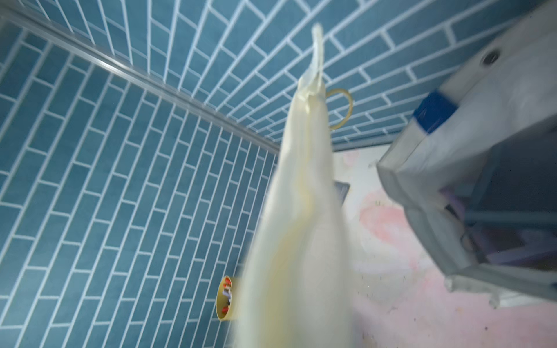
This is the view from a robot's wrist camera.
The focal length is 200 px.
So which is further, the spot at <205, 154> or the spot at <77, 185>?
A: the spot at <77, 185>
B: the spot at <205, 154>
B
Would you say the spot at <455, 333> or the spot at <111, 88> is farther from the camera?
A: the spot at <455, 333>
B: the spot at <111, 88>
B
Checking: how far is the spot at <227, 35> from my camera right now?
A: 319 cm
B: 74 cm
C: 153 cm
D: 35 cm
D
